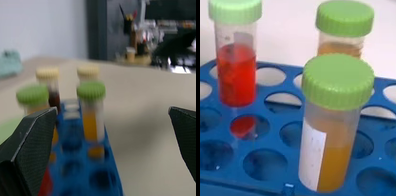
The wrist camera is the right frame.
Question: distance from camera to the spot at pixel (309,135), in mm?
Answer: 196

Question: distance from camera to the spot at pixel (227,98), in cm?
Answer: 26.9

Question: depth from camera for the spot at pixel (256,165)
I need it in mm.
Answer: 232

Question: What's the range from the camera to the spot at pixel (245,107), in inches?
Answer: 10.6

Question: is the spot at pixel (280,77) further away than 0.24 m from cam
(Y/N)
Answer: Y.

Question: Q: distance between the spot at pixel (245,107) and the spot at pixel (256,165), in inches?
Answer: 2.1

